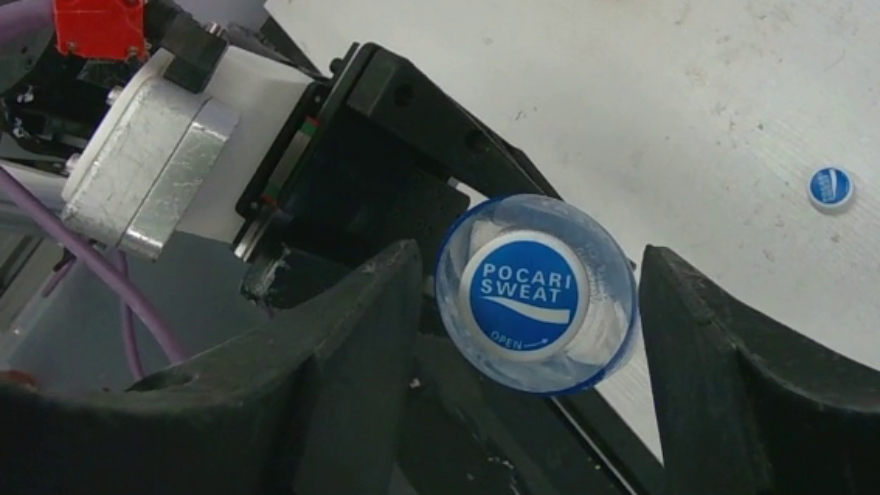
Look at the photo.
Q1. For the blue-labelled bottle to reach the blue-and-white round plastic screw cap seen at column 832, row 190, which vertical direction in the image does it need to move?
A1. up

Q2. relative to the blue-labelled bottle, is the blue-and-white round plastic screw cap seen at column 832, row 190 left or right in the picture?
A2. right

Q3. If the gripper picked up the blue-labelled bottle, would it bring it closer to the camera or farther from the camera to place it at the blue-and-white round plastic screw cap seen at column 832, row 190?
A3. farther

